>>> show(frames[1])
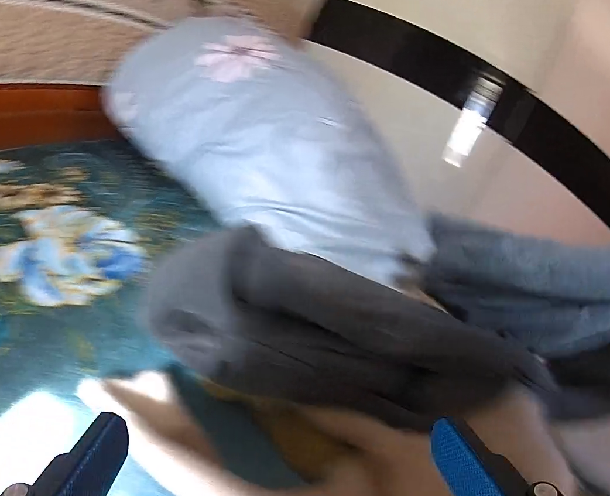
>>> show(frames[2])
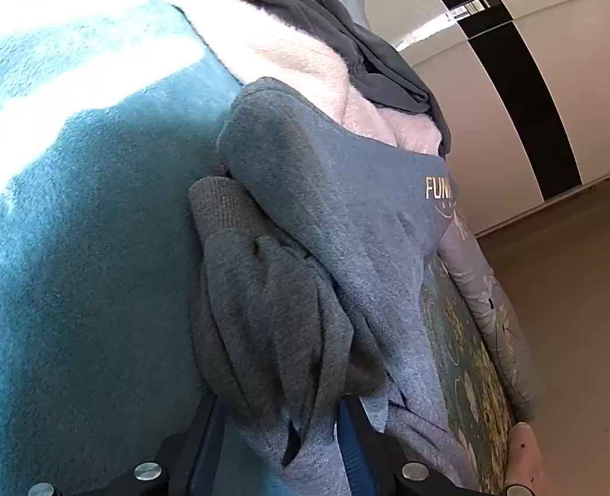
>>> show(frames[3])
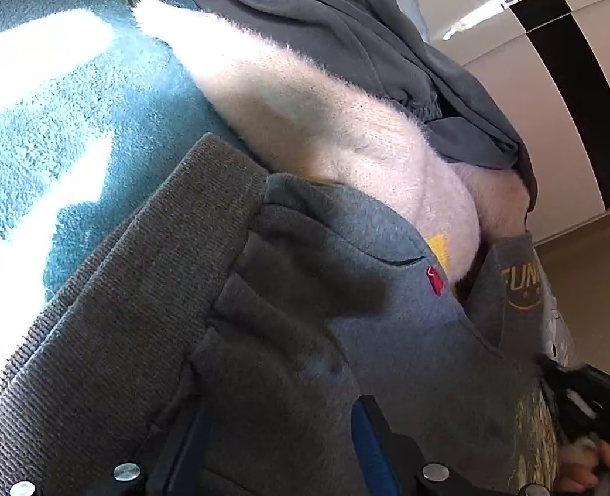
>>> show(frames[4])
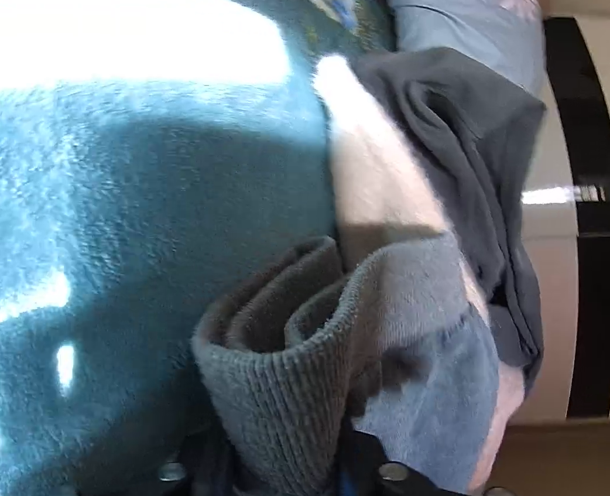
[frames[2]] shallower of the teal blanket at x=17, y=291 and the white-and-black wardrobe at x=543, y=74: The teal blanket
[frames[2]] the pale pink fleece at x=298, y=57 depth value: 0.282 m
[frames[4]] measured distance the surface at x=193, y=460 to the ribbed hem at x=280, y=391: 0.029 m
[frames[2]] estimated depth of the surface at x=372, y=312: 0.141 m
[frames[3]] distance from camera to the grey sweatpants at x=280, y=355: 0.138 m
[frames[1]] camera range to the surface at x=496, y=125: 1.386 m
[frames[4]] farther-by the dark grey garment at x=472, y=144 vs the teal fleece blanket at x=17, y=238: 0.162 m
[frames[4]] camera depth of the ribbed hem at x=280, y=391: 0.071 m
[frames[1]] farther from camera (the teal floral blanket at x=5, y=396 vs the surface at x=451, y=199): The surface at x=451, y=199
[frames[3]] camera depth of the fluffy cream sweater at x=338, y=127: 0.179 m
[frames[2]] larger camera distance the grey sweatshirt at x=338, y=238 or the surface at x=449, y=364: The surface at x=449, y=364
